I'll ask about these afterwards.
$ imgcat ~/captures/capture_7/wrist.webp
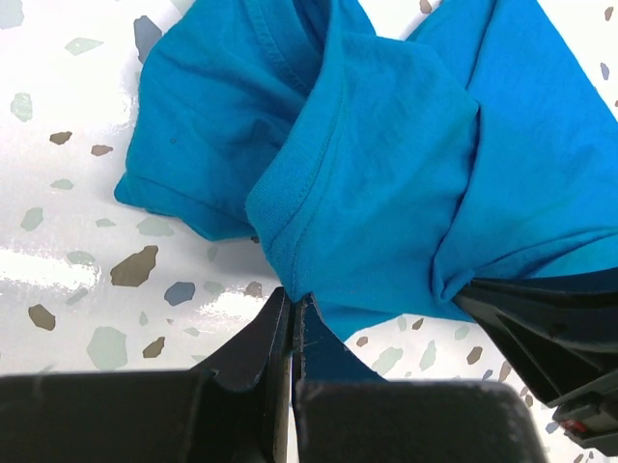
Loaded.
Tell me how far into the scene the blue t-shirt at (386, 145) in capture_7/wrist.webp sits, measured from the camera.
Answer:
0.197 metres
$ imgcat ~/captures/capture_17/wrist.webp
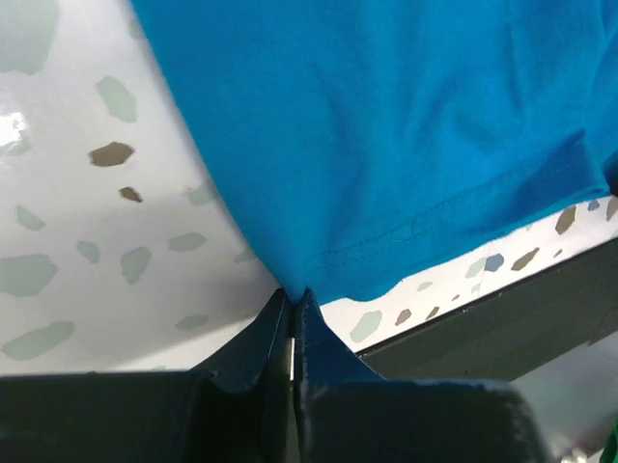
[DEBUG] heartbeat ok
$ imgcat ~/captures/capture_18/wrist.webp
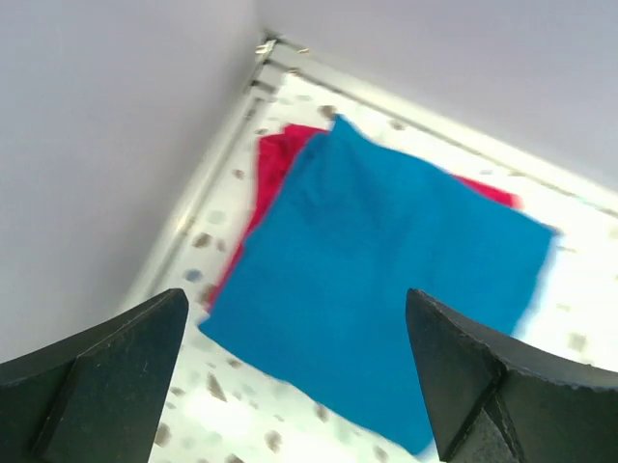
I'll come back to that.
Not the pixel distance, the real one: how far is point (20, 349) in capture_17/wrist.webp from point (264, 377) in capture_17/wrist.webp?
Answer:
0.098 metres
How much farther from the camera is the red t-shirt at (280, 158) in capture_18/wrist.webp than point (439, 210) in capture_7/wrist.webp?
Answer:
0.144 metres
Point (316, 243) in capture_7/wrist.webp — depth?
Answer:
0.169 metres
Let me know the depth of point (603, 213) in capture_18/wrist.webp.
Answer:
0.399 metres
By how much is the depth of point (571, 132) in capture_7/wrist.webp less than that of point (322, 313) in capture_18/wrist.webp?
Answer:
0.068 metres
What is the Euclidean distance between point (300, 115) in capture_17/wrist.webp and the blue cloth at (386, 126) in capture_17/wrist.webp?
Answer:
0.030 metres
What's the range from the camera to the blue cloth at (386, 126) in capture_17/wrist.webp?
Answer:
0.123 metres
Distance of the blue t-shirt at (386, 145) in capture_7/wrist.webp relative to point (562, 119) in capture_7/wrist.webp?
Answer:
0.164 metres
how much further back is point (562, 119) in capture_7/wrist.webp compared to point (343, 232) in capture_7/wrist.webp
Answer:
0.091 metres
